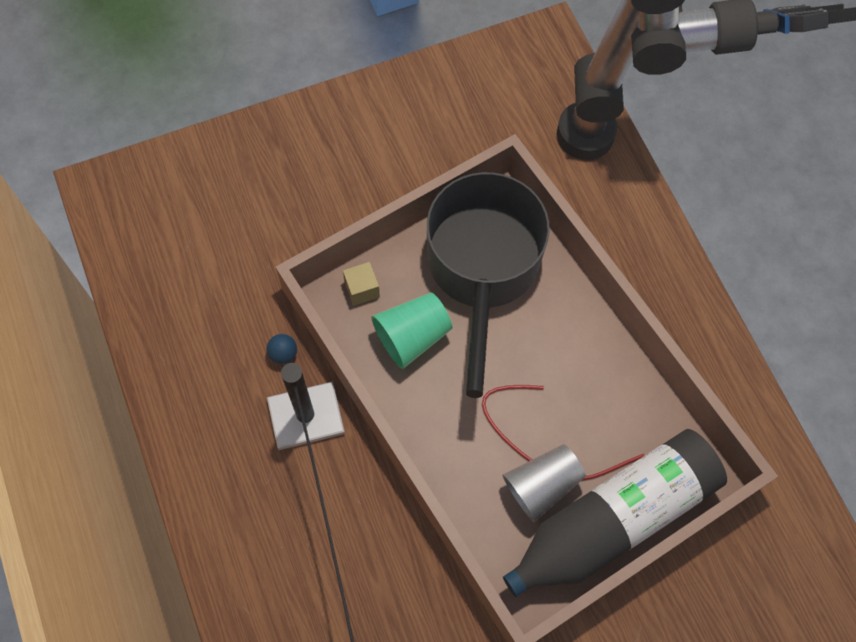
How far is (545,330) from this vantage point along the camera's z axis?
1.490m

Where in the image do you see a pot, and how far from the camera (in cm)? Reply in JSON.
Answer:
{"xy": [485, 246], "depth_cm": 153.4}

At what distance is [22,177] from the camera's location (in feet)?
8.462

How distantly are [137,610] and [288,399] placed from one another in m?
0.338

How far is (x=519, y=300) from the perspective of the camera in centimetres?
150.7

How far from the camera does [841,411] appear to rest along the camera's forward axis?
7.828 ft

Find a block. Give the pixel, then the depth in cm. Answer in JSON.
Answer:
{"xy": [361, 283], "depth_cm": 146.9}

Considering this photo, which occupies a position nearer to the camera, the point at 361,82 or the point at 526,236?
the point at 526,236

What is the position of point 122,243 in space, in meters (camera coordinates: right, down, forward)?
(-0.448, -0.113, 1.535)

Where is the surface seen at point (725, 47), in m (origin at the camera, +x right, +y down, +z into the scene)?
(0.375, -0.345, 1.320)

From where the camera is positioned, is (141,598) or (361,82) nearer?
(141,598)

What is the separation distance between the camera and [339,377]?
1.448m

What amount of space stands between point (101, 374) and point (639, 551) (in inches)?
37.52

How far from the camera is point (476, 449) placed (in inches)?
56.10

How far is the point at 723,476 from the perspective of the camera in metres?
1.343

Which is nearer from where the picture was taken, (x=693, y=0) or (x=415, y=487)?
(x=415, y=487)

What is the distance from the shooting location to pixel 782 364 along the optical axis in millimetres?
2427

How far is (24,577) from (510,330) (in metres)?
0.749

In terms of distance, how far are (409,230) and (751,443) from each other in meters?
0.566
